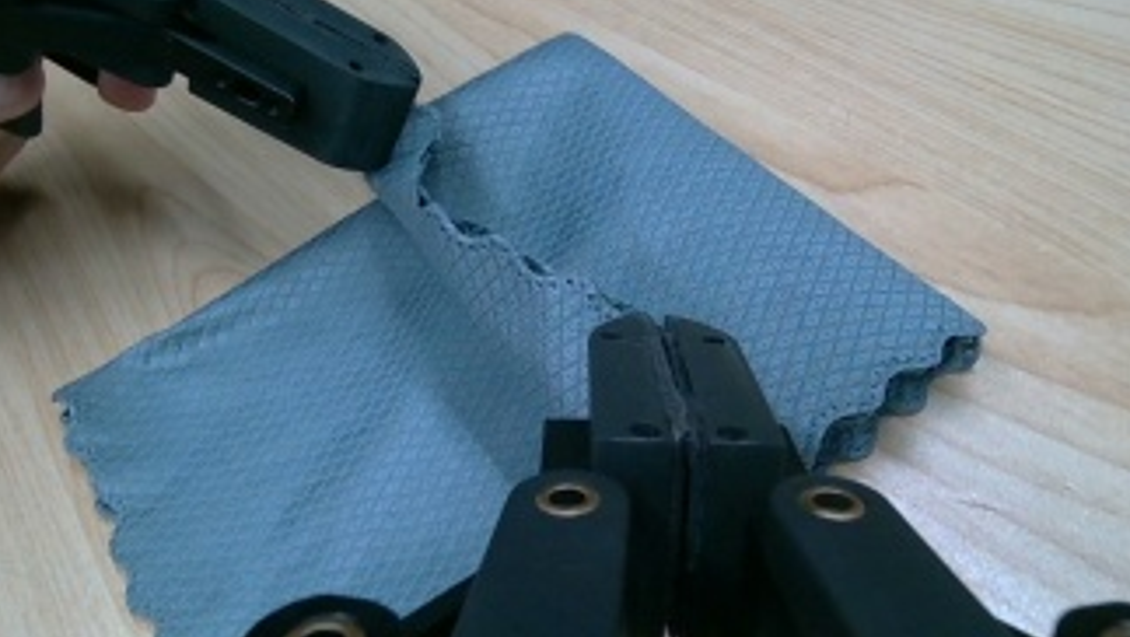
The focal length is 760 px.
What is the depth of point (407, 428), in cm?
13.8
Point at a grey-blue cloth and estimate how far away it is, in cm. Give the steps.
Pixel: (302, 439)
Edge pixels: (94, 472), (816, 207)
Apparent size = √((816 − 94)² + (472 − 207)²) = 769 px
Real size ≈ 15.0 cm
Depth = focal length × real size ÷ apparent size = 760 × 15.0 ÷ 769 = 14.8 cm
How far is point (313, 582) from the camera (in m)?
0.12
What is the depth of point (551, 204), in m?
0.16
